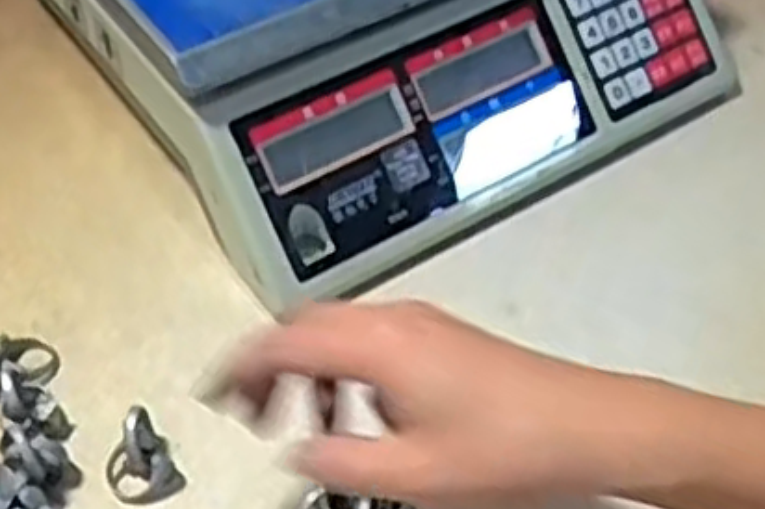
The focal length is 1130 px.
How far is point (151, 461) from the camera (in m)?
0.421
